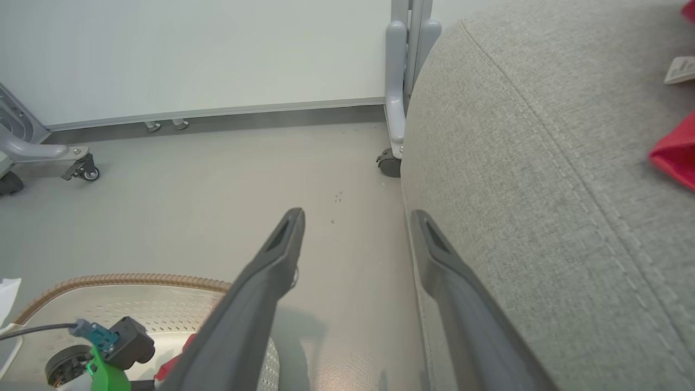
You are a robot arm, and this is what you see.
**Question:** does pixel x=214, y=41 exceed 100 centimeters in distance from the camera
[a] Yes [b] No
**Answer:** [b] No

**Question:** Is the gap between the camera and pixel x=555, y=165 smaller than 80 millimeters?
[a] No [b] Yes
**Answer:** [a] No

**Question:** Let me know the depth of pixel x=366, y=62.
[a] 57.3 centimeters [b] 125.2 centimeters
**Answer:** [a] 57.3 centimeters

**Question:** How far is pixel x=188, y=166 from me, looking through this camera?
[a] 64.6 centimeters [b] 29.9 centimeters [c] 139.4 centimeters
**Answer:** [a] 64.6 centimeters

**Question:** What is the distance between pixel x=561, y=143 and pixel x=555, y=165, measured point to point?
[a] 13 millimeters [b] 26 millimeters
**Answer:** [a] 13 millimeters

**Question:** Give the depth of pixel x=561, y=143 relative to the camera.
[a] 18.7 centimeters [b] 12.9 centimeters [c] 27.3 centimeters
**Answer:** [b] 12.9 centimeters

